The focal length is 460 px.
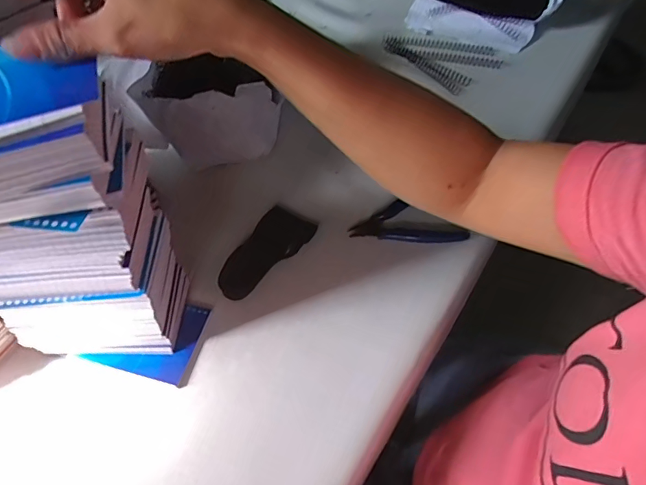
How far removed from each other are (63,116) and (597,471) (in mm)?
349

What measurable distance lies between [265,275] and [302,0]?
536 mm

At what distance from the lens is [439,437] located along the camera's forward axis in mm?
492

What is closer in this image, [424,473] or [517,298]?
[424,473]

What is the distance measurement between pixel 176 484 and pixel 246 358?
0.12m

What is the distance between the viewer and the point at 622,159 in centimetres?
25.5

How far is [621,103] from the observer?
1488mm

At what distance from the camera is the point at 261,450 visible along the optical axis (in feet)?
1.26

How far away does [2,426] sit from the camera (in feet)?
1.35

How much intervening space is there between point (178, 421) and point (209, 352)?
0.217 feet

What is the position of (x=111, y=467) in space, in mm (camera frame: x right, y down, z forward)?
(-179, 190, 380)

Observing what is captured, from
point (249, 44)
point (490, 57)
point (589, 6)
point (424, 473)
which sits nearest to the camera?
point (249, 44)

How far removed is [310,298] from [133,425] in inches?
7.76

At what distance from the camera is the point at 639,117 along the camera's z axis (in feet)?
4.86

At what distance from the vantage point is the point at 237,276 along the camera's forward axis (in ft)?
1.54

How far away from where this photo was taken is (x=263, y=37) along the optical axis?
24.9 centimetres

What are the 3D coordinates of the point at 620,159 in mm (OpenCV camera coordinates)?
(163, -46, 256)

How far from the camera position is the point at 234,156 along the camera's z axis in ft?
1.82

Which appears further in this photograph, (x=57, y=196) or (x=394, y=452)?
(x=394, y=452)

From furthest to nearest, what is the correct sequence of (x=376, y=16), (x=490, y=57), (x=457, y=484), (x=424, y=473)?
(x=376, y=16)
(x=490, y=57)
(x=424, y=473)
(x=457, y=484)

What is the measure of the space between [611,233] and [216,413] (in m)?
0.33

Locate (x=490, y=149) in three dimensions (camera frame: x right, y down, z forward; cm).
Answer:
(11.5, -6.4, 31.6)
